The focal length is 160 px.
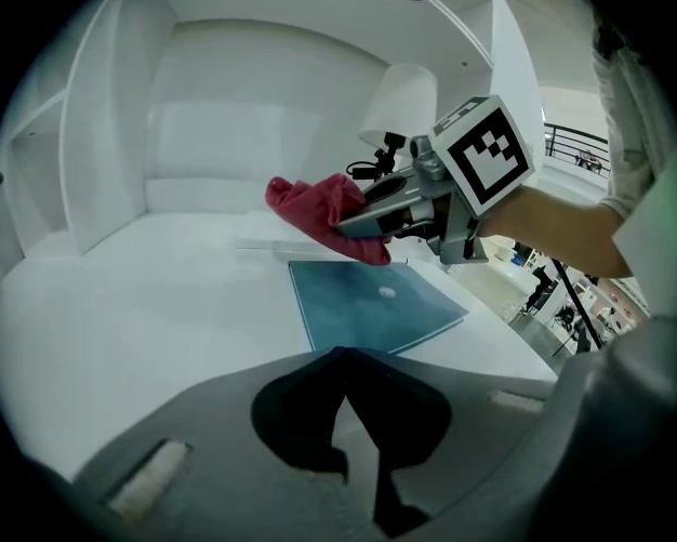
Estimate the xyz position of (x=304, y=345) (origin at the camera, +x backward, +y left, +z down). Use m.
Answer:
(-0.115, 0.026, 0.056)

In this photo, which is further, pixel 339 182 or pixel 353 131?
pixel 353 131

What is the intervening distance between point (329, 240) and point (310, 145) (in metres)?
0.327

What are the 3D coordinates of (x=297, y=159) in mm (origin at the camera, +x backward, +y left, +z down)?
(-356, 102, -278)

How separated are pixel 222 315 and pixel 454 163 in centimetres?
20.3

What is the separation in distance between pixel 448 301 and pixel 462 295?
0.250ft

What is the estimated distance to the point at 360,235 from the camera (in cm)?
16.6

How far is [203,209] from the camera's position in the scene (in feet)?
1.020

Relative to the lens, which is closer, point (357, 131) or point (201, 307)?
point (201, 307)

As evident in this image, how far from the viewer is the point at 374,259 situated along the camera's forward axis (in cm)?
19.5

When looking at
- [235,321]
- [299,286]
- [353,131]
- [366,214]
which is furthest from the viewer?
[353,131]

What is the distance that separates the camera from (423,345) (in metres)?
0.135

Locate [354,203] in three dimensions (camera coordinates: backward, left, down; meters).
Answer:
(-0.162, -0.016, -0.070)

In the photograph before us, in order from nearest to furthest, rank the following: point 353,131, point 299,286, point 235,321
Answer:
1. point 235,321
2. point 299,286
3. point 353,131

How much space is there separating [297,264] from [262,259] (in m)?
0.051

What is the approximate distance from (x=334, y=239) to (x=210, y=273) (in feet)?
0.479

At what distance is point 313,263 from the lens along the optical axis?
0.217 meters

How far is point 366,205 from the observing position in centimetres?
15.8

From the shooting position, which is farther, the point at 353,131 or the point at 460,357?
the point at 353,131

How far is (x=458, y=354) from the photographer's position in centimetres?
13.2

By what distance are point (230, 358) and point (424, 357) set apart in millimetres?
152

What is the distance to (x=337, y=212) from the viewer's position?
0.530 ft

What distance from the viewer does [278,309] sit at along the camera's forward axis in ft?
0.462
